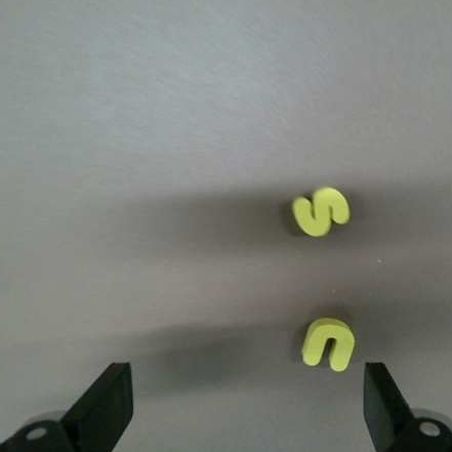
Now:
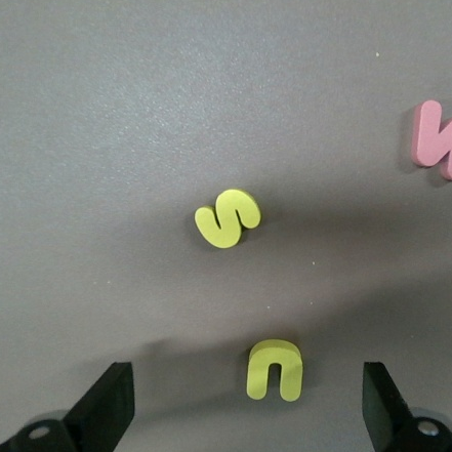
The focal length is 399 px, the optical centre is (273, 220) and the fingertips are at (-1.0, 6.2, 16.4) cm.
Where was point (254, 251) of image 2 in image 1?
[333, 242]
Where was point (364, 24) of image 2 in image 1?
out of view
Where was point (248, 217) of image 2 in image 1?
[339, 214]
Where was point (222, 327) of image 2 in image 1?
[291, 301]
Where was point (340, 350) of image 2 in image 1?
[385, 337]
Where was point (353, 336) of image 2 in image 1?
[398, 327]
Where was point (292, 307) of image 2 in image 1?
[353, 295]
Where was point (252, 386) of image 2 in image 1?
[309, 354]
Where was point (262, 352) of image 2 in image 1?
[322, 328]
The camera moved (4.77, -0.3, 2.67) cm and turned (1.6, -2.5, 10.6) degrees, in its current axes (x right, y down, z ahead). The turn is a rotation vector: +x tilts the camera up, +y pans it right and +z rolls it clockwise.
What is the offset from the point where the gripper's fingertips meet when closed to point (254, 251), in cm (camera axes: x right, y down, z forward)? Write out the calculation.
Same point in image 1: (333, 242)
Lens distortion: small
Without the rotation = (333, 242) rotated by (-1.6, 2.5, -10.6) degrees = (355, 240)
Shift in x = 355 - 254 = 101 px
Pixels from centre = 355 - 273 = 82 px
Depth = (focal length · move right - pixels from centre · move ahead) / shift = (399 · 4.77 - 82 · 2.67) / 101 = (1903.23 - 218.94) / 101 = 1684.29 / 101 = 16.7 cm
Right of the camera = (x - centre x) · depth / focal length = (254 - 273) · 16.7 / 399 = -0.8 cm
Down from the camera = (y - centre y) · depth / focal length = (251 - 220) · 16.7 / 399 = 1.3 cm
From the fingertips = (right, down, depth) - fingertips = (-0.8, 1.3, 16.7) - (-1.0, 6.2, 16.4) = (0.2, -4.9, 0.3) cm
Would the fingertips close on that exact spot? no
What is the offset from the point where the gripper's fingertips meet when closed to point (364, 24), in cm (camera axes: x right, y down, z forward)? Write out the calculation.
Same point in image 1: out of view, so can't triangulate
Depth by eye ≈ 15.5 cm
Right of the camera = (x - centre x) · depth / focal length = (364 - 273) · 15.5 / 399 = 3.5 cm
Down from the camera = (y - centre y) · depth / focal length = (24 - 220) · 15.5 / 399 = -7.6 cm
From the fingertips = (right, down, depth) - fingertips = (3.5, -7.6, 15.5) - (-1.0, 6.2, 16.4) = (4.5, -13.8, -0.9) cm
Would the fingertips close on that exact spot? no
